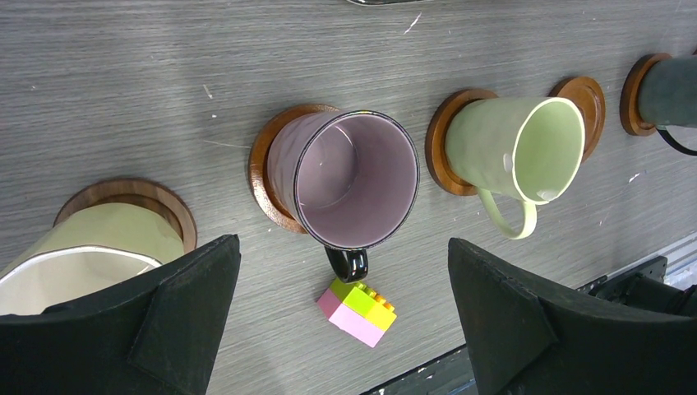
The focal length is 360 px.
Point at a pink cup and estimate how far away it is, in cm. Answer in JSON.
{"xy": [342, 162], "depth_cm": 30.5}
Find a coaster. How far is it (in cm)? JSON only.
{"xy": [446, 178], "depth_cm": 36.0}
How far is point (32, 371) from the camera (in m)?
0.055
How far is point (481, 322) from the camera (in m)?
0.112
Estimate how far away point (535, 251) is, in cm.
46.9
